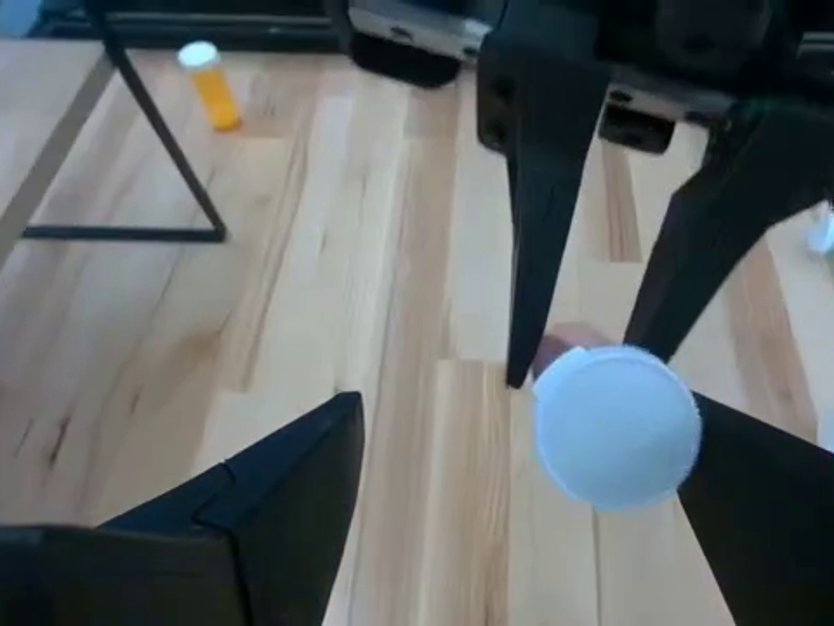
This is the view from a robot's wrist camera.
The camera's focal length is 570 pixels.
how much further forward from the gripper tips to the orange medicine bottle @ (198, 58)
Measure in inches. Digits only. 13.4
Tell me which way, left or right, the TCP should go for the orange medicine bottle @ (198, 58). left
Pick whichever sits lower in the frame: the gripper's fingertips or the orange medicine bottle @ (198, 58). the gripper's fingertips
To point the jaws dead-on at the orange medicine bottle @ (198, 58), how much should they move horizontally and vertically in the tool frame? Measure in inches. left by 7.8, up by 3.7
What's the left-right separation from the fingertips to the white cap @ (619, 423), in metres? right by 0.015
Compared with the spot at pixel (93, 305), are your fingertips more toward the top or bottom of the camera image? bottom
